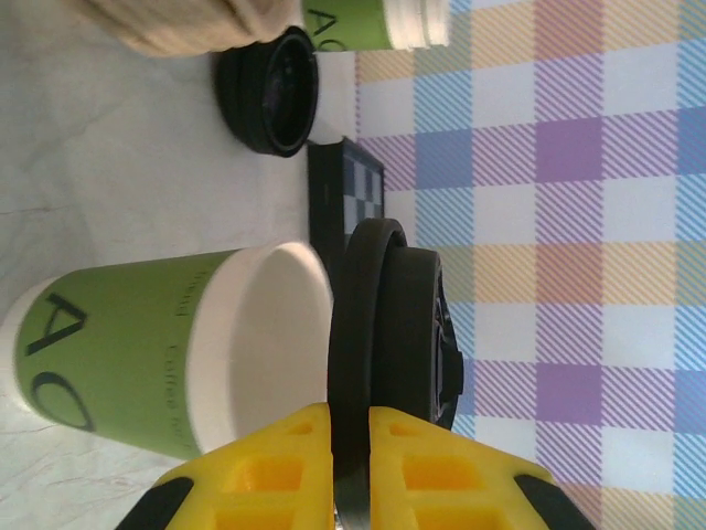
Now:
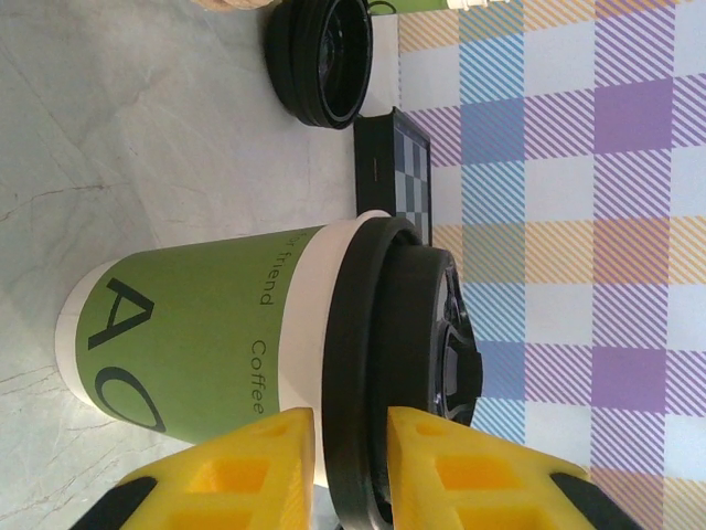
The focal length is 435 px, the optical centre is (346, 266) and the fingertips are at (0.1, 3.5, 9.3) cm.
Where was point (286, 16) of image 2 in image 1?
[235, 55]
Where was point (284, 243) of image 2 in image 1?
[204, 263]
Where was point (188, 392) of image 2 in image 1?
[111, 392]
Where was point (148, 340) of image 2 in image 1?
[80, 347]
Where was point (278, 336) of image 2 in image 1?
[188, 342]
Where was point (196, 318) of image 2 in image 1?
[120, 327]
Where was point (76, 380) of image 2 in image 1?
[15, 385]
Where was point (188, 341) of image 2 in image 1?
[112, 347]
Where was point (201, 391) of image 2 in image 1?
[122, 391]
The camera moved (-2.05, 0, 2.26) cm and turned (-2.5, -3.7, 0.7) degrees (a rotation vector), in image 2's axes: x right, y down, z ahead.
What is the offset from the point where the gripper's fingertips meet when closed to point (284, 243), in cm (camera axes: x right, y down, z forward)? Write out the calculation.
In image 1: (204, 263)
Lens distortion: small
Without the rotation = (204, 263) rotated by (2.5, 3.7, -0.7) degrees = (234, 246)
Disparity in x = 234 − 284 = -50 px
Pixels from centre = 234 − 346 = -112 px
Depth = (focal length × move right − pixels from centre × move ahead) ÷ disparity = (435 × (-2.05) − (-112) × 2.26) ÷ (-50) = (-891.75 − (-253.12)) ÷ (-50) = -638.63 ÷ (-50) = 12.8 cm
Right of the camera = (x − centre x) × depth ÷ focal length = (284 − 346) × 12.8 ÷ 435 = -1.8 cm
Down from the camera = (y − centre y) × depth ÷ focal length = (243 − 266) × 12.8 ÷ 435 = -0.7 cm
From the fingertips = (right, down, depth) − fingertips = (-1.8, -0.7, 12.8) − (0.1, 3.5, 9.3) = (-1.9, -4.2, 3.5) cm
Would the fingertips close on that exact spot? no
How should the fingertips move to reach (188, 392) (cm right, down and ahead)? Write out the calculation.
In image 1: (111, 392)
Lens distortion: small
Without the rotation = (111, 392) rotated by (2.5, 3.7, -0.7) degrees = (150, 371)
Disparity in x = 150 − 188 = -38 px
Pixels from centre = 150 − 346 = -196 px
Depth = (focal length × move right − pixels from centre × move ahead) ÷ disparity = (435 × (-2.05) − (-196) × 2.26) ÷ (-38) = (-891.75 − (-442.96)) ÷ (-38) = -448.79 ÷ (-38) = 11.8 cm
Right of the camera = (x − centre x) × depth ÷ focal length = (188 − 346) × 11.8 ÷ 435 = -4.3 cm
Down from the camera = (y − centre y) × depth ÷ focal length = (392 − 266) × 11.8 ÷ 435 = 3.4 cm
From the fingertips = (right, down, depth) − fingertips = (-4.3, 3.4, 11.8) − (0.1, 3.5, 9.3) = (-4.4, -0.1, 2.5) cm
Would the fingertips close on that exact spot? no
